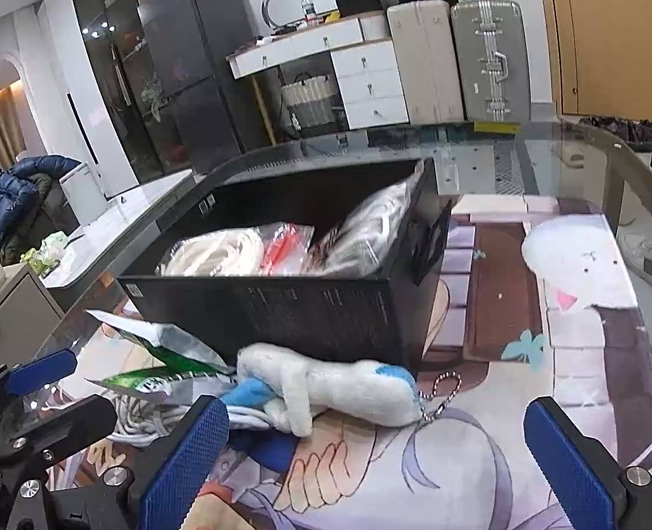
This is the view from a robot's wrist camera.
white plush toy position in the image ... (342, 384)
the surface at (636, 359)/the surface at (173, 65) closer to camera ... The surface at (636, 359)
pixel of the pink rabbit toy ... Not in frame
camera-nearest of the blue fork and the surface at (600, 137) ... Not visible
